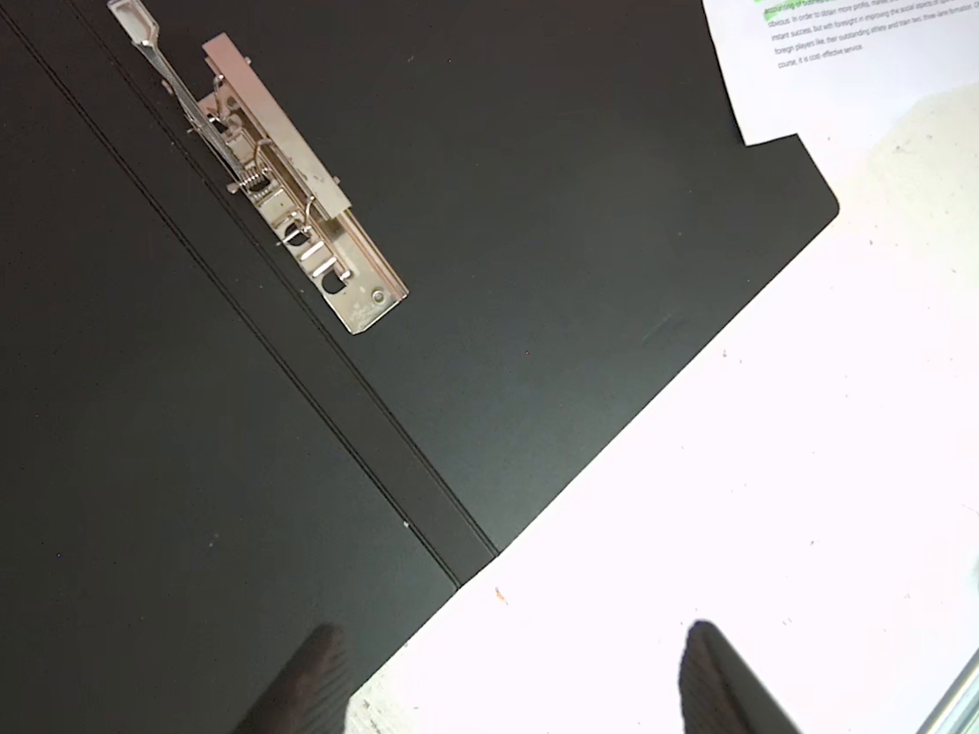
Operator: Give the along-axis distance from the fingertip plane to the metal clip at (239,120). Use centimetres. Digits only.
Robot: 18
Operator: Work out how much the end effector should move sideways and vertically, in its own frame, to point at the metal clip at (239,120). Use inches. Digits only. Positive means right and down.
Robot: -4, -2
